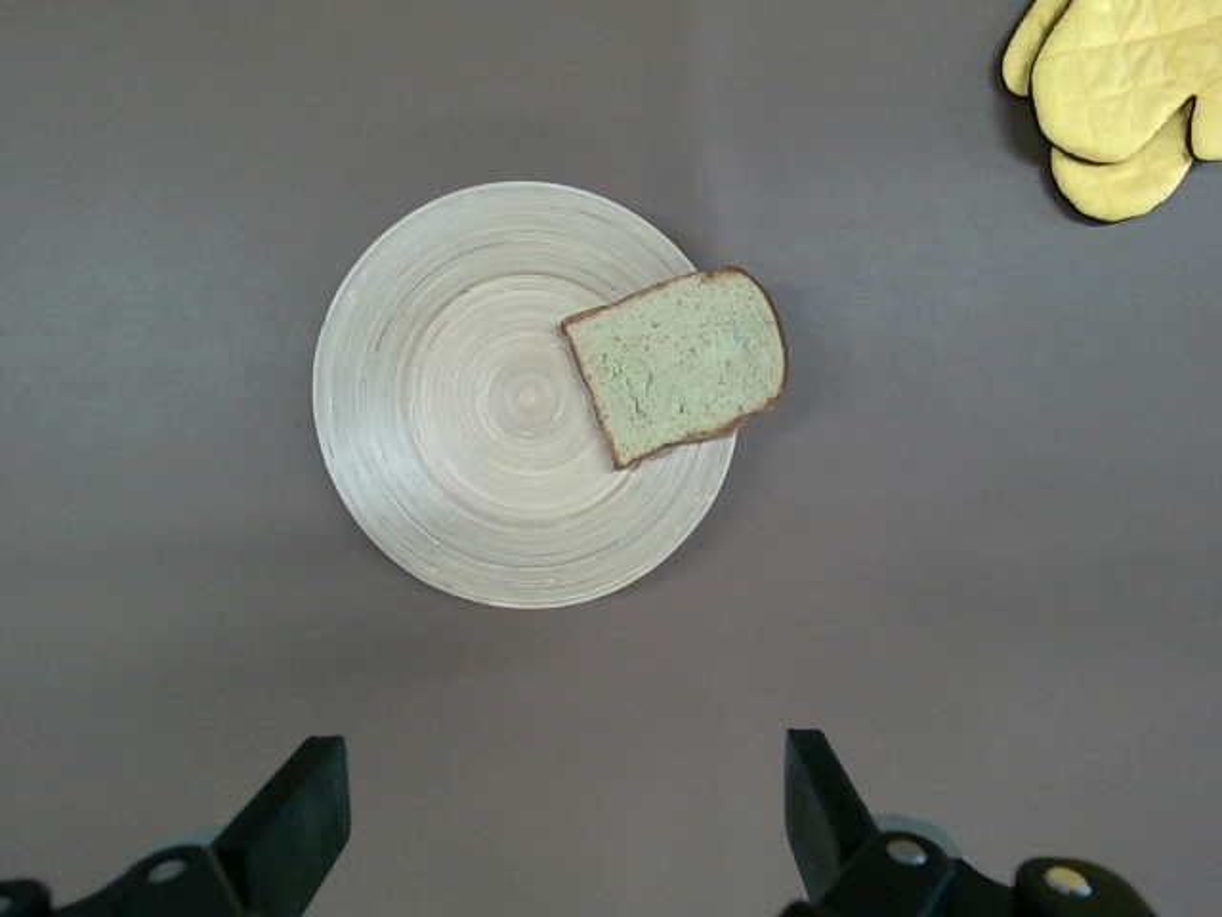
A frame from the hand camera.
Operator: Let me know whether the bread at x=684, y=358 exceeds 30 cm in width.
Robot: No
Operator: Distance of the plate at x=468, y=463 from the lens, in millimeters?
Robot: 557 mm
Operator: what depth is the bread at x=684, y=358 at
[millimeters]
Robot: 511 mm
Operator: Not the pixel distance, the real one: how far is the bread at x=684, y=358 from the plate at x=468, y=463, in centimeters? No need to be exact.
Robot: 18 cm
